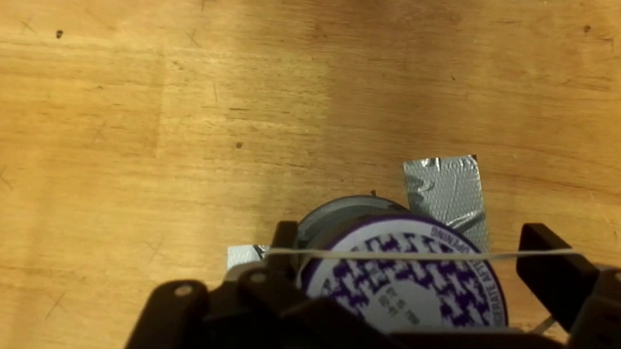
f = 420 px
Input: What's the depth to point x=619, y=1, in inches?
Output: about 11.0 inches
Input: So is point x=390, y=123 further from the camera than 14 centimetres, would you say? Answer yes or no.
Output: yes
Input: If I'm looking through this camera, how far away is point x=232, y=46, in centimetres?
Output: about 28.2 centimetres
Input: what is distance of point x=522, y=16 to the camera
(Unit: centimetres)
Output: about 28.0 centimetres
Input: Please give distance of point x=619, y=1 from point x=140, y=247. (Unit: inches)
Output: about 14.1 inches
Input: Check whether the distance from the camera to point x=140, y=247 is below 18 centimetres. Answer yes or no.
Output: no
